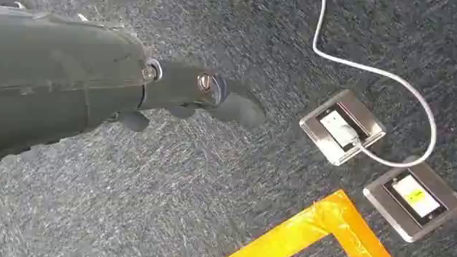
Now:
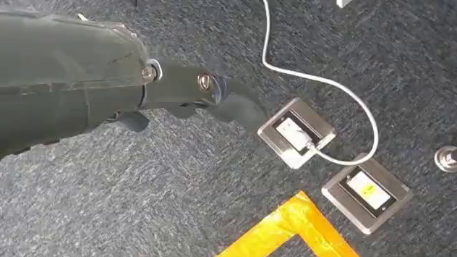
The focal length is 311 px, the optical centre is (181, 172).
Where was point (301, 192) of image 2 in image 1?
[340, 190]
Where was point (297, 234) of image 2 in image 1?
[331, 234]
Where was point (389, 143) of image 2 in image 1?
[445, 147]
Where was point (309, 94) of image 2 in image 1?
[361, 87]
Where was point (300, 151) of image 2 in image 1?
[344, 147]
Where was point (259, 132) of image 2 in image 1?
[301, 123]
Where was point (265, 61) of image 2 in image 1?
[316, 48]
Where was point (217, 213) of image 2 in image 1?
[248, 204]
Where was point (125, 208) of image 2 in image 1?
[153, 189]
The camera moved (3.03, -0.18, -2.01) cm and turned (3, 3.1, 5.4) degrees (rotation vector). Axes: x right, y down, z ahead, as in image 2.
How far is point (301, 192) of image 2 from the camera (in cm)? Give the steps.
Match in image 1: (340, 190)
Lens distortion: small
Corrected for the turn = (340, 190) rotated by (-3, -3.1, -5.4) degrees = (322, 192)
Shift in x = 322 - 301 = 21 px
Pixels from centre = 322 - 181 = 141 px
Depth = (focal length * move right - pixels from centre * move ahead) / shift = (311 * 3.03 - 141 * (-2.01)) / 21 = (942.33 - (-283.41)) / 21 = 1225.74 / 21 = 58.4 cm
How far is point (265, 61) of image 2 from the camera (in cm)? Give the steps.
Match in image 1: (316, 48)
Lens distortion: small
Corrected for the turn = (316, 48) rotated by (-3, -3.1, -5.4) degrees = (283, 58)
Shift in x = 283 - 265 = 18 px
Pixels from centre = 283 - 181 = 102 px
Depth = (focal length * move right - pixels from centre * move ahead) / shift = (311 * 3.03 - 102 * (-2.01)) / 18 = (942.33 - (-205.02)) / 18 = 1147.35 / 18 = 63.7 cm
